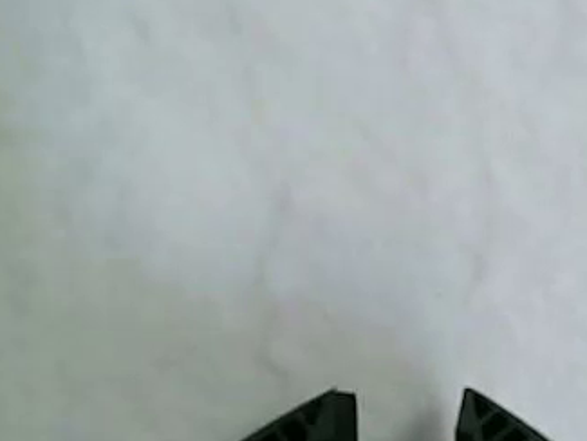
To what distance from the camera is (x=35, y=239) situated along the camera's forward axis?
0.149 metres

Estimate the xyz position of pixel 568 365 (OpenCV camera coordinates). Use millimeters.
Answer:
(46, 24, 131)

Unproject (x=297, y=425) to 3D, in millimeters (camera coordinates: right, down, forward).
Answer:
(0, 31, 122)

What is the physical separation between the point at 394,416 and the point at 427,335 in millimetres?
15

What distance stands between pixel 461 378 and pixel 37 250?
3.02 inches

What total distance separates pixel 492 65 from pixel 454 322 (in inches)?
1.71

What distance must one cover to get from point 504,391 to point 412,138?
46 millimetres

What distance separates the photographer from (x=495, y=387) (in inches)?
5.22

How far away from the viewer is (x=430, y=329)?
0.444 feet

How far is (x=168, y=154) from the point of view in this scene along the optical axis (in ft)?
0.478

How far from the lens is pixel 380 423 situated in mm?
135

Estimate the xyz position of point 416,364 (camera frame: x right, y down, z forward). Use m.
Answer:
(0.021, 0.024, 0.135)

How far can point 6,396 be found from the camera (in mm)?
147

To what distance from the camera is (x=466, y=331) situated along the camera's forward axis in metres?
0.134

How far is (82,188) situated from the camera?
0.148m

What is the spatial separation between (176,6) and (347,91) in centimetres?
3.3

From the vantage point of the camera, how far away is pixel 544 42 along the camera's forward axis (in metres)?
0.135

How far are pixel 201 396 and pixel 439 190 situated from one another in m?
0.054
